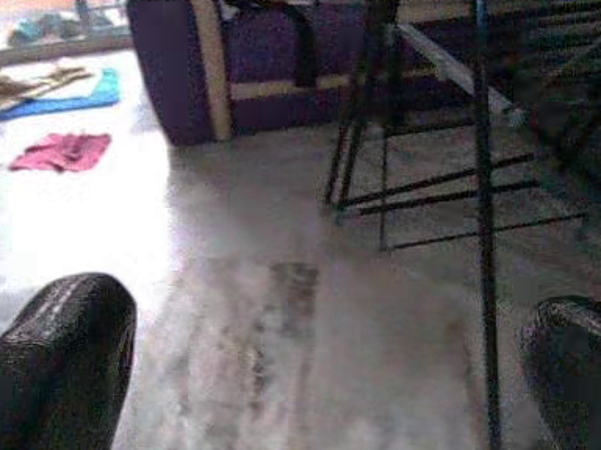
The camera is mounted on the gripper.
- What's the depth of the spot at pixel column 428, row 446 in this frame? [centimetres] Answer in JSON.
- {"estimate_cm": 94.5}
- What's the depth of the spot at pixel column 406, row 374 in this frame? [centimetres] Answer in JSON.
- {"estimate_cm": 106.5}
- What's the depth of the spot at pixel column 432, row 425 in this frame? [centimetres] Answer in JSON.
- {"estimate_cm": 97.5}
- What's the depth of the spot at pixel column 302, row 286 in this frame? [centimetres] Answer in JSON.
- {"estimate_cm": 125.9}
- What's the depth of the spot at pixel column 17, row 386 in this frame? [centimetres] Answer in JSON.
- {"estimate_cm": 6.7}
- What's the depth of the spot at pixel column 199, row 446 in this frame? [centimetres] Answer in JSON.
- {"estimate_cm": 95.8}
